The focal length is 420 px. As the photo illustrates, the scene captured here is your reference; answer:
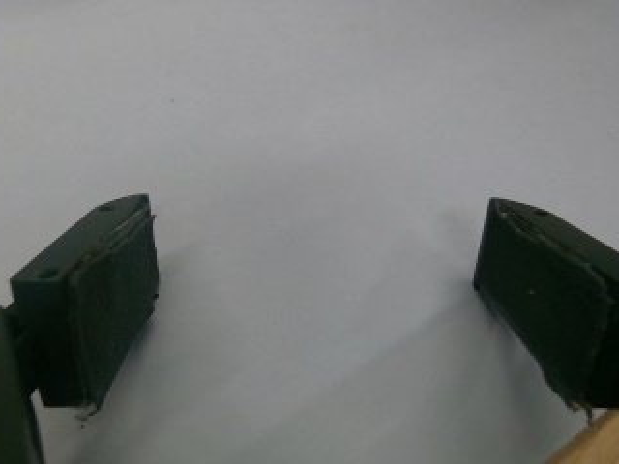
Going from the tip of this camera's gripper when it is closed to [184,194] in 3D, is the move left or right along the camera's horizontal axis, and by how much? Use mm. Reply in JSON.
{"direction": "left", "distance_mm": 36}

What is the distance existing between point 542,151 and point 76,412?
14.8cm

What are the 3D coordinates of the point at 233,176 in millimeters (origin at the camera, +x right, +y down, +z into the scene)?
(-23, -16, 123)

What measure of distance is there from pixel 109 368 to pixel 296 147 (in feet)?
0.28

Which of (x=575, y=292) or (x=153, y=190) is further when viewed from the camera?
(x=153, y=190)

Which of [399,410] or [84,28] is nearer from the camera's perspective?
[399,410]

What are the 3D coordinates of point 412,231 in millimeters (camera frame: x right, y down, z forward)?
(28, 0, 116)

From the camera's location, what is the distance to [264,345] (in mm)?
97

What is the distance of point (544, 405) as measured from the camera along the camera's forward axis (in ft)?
0.31

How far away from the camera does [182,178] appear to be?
0.401 ft

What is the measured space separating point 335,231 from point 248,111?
2.15 inches

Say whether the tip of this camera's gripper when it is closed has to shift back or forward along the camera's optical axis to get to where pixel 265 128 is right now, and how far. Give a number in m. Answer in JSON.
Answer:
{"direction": "forward", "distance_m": 0.028}

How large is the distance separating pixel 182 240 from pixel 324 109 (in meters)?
0.07

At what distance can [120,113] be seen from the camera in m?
0.14

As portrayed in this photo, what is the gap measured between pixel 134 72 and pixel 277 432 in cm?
13.0

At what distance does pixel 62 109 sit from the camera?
0.446 ft

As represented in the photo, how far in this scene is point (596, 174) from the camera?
5.21 inches

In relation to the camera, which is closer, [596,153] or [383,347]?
[383,347]

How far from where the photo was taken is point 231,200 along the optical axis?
119mm

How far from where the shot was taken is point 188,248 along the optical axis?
0.359ft

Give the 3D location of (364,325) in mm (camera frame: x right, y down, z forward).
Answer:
(13, 22, 101)

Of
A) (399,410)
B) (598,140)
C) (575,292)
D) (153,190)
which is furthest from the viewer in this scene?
(598,140)

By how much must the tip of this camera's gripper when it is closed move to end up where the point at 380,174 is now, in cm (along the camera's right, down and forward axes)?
(2.1, -1.3, 1.9)

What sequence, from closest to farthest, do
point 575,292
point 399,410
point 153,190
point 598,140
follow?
point 575,292, point 399,410, point 153,190, point 598,140

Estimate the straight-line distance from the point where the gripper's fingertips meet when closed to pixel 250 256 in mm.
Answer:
19

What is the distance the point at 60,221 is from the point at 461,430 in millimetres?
112

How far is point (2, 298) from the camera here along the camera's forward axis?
0.10m
